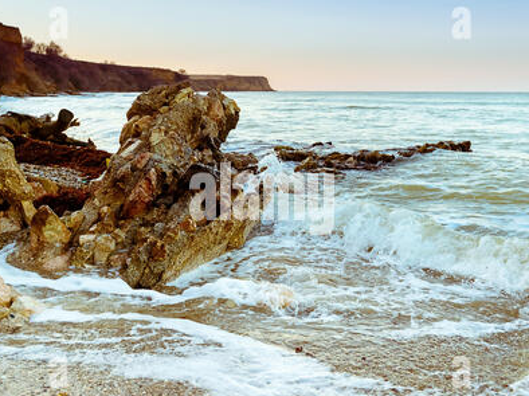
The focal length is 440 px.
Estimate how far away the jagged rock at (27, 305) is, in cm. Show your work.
Edge pixels: (10, 305), (44, 308)
True size ~ 31.2 cm
Size in pixels = sqrt((44 - 10)**2 + (308 - 305)**2) = 34 px
Distance from the camera = focal length * true size / size in pixels = 440 * 31.2 / 34 = 403.8 cm
